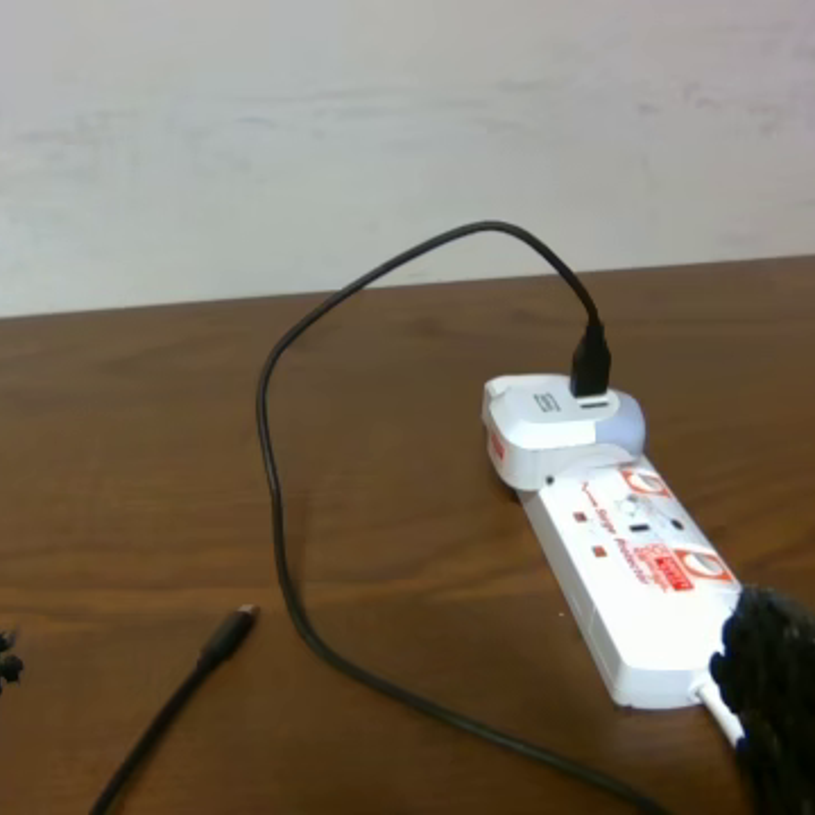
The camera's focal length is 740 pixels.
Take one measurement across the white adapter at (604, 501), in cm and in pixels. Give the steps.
True size ≈ 15.7 cm
Endpoints: (540, 376), (704, 698)
Size in pixels = √((704 − 540)² + (698 − 376)²) = 361 px
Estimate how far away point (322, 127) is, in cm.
54.6
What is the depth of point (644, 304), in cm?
56.2
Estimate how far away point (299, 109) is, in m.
0.538
